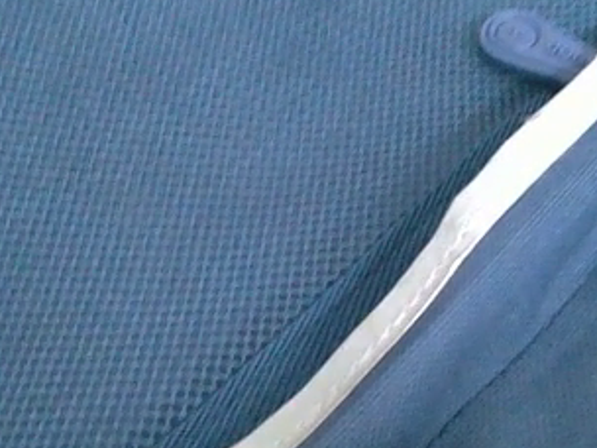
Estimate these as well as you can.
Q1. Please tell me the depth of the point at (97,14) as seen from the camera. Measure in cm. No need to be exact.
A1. 16

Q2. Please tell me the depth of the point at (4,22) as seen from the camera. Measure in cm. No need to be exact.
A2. 15

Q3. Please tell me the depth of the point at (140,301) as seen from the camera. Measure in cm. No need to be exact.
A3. 13

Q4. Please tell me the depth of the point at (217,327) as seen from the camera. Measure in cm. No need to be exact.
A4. 13

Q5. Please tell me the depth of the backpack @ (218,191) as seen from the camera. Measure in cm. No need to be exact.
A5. 15

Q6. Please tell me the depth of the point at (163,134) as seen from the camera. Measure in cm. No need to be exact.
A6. 15

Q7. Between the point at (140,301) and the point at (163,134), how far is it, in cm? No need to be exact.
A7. 3

